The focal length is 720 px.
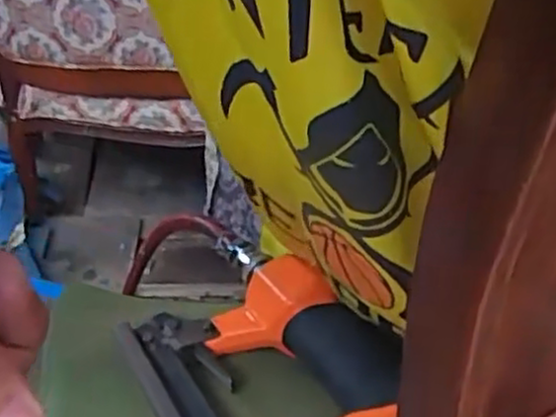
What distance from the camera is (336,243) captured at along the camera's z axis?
30.7 cm

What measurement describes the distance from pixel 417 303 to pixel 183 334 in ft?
0.719

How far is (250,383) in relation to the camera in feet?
1.320

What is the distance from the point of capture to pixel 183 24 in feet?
0.969

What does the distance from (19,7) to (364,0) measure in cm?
141.3

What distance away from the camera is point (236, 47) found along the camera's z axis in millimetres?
282

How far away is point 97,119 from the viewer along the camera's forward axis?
165.3cm

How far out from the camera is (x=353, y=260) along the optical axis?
1.016 feet

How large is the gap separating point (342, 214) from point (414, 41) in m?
0.075

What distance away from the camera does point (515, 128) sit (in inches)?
7.13

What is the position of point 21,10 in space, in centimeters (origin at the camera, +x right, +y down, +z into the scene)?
(-54.0, -41.5, 149.4)

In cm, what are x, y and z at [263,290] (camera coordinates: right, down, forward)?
(-0.9, 4.9, 42.9)

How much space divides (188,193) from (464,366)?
210.1 cm

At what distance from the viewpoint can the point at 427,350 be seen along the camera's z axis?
22.7cm

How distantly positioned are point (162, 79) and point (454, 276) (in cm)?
152.1

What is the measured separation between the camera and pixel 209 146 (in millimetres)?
1618

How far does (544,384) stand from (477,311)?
36 mm

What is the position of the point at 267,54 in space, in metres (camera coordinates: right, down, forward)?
(-0.004, -0.052, 0.251)
